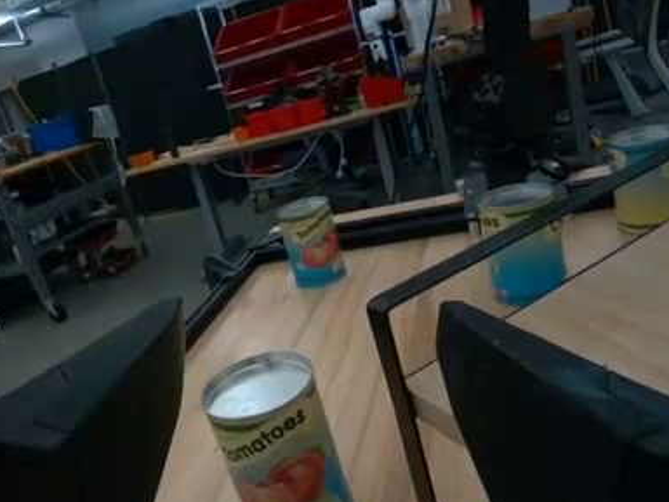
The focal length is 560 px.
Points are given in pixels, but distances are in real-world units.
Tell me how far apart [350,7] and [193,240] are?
1.96 metres

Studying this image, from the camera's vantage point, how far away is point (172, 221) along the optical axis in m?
4.80

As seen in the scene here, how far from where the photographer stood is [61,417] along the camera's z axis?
0.06m

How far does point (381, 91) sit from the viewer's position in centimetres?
293.0

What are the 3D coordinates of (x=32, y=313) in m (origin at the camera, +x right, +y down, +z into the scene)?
(-1.981, 0.411, 3.492)

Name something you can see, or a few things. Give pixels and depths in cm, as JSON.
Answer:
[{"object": "tomato-labelled can", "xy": [264, 443], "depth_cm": 30.3}]

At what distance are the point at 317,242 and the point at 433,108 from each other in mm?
2113

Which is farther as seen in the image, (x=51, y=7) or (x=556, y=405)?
(x=51, y=7)

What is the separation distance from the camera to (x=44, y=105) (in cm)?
458.6

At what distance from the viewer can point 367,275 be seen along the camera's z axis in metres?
0.70

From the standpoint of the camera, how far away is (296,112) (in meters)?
3.07

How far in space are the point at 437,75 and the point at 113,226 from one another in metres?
2.49

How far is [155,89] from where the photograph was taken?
432.2 cm

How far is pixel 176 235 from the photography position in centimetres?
441.7

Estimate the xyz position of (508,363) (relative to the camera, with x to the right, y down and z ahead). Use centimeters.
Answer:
(2.5, 1.6, 8.5)

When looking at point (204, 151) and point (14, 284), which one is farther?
point (14, 284)

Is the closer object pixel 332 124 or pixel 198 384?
pixel 198 384

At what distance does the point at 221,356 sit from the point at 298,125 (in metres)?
2.64
